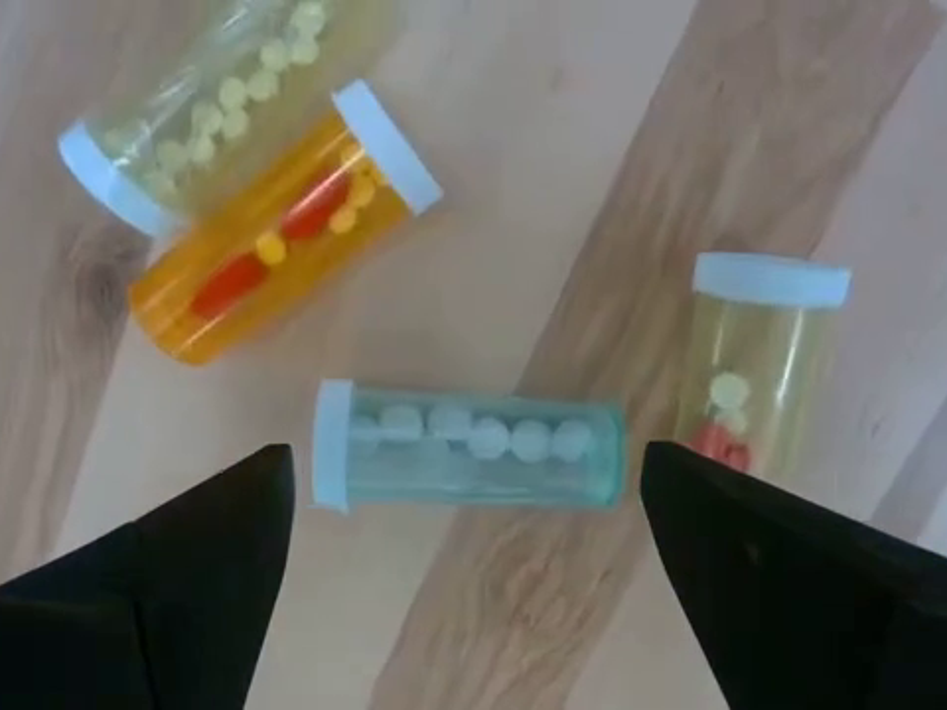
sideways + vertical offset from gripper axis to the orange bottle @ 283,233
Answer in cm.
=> 3.7 cm to the left; 3.6 cm up.
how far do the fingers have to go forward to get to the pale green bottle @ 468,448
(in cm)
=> Roughly 2.3 cm.
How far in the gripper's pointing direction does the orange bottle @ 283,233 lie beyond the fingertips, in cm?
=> Roughly 3.2 cm.
